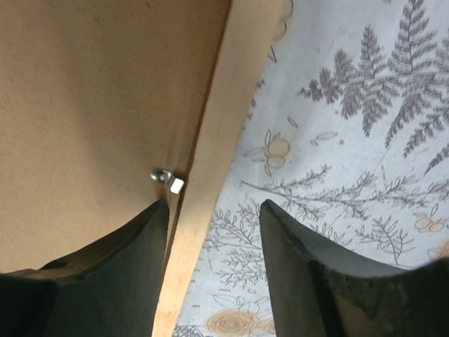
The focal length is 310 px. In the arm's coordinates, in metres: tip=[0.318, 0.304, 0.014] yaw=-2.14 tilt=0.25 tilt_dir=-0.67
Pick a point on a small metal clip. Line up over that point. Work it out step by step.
Small metal clip: pixel (161, 175)
Going straight down, the gripper lands at: (212, 206)
Error right in the picture ~ -0.024 m
Error up in the picture ~ 0.018 m
Picture right, in the arm's axes = (cos(yaw), sin(yaw)) = (cos(-2.14), sin(-2.14)) = (-0.539, -0.842)
Picture up, in the arm's axes = (-sin(yaw), cos(yaw)) = (0.842, -0.539)
Move = error right * picture right + error up * picture up = -0.024 * (-0.539, -0.842) + 0.018 * (0.842, -0.539) = (0.028, 0.011) m
Goal = tip + move = (0.318, 0.304) + (0.028, 0.011) = (0.346, 0.315) m
Distance to move = sqrt(0.028**2 + 0.011**2) = 0.030 m
Lined up to begin with (within 0.02 m)? 0.030 >= 0.02, so no
